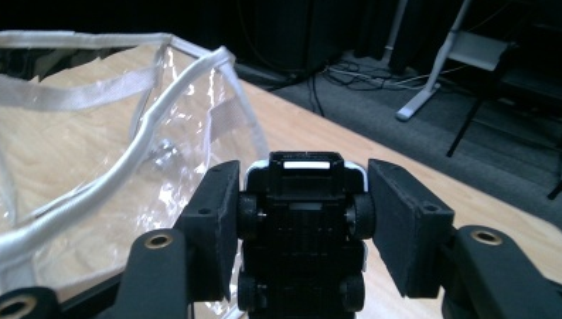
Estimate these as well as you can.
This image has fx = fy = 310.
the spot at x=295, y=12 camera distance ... 151 cm
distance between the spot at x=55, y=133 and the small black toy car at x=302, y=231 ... 47 cm
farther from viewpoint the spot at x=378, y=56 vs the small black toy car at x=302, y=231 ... the spot at x=378, y=56
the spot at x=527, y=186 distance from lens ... 132 cm
